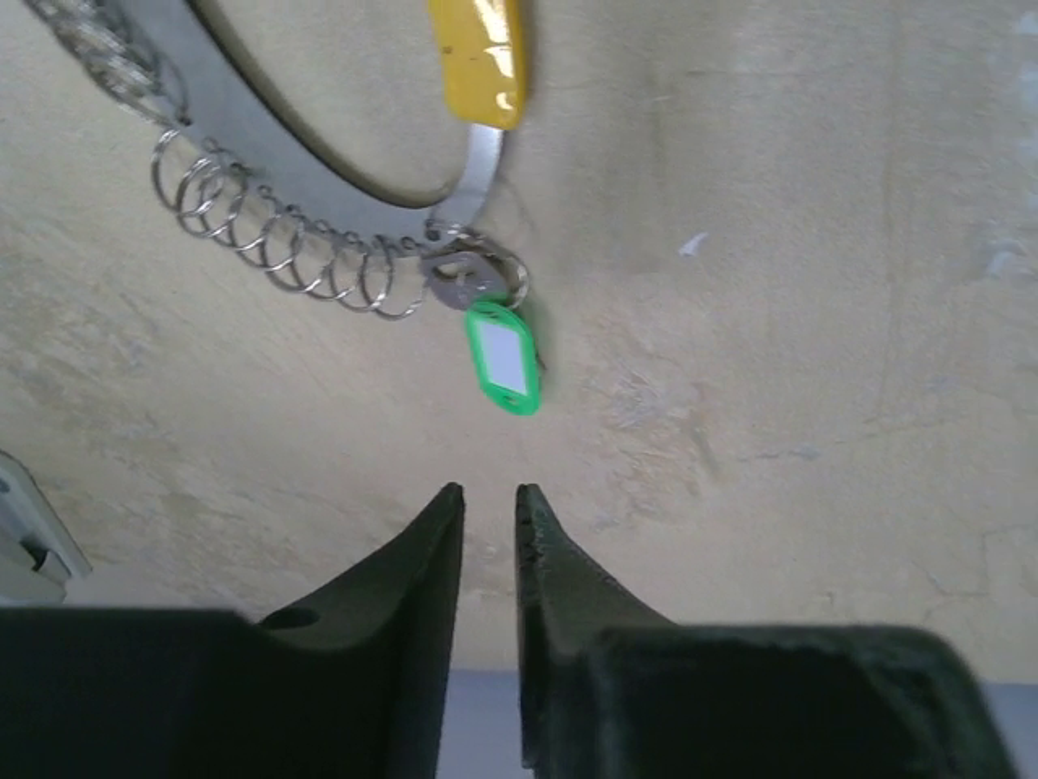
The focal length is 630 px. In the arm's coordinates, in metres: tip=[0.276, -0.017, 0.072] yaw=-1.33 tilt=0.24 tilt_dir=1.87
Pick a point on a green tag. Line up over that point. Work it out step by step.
Green tag: at (498, 336)
Going straight down, the gripper lands at: (546, 328)
Error right in the picture ~ -0.013 m
Error up in the picture ~ 0.002 m
Picture right, in the arm's axes = (cos(yaw), sin(yaw)) = (cos(-1.33), sin(-1.33)) = (0.238, -0.971)
Picture up, in the arm's axes = (-sin(yaw), cos(yaw)) = (0.971, 0.238)
Move = error right * picture right + error up * picture up = -0.013 * (0.238, -0.971) + 0.002 * (0.971, 0.238) = (-0.001, 0.013) m
New position = tip + move = (0.276, -0.017) + (-0.001, 0.013) = (0.275, -0.004) m
Length of the move = sqrt((-0.001)**2 + 0.013**2) = 0.013 m
Lined up before moving (within 0.02 m)? 0.013 < 0.02, so yes
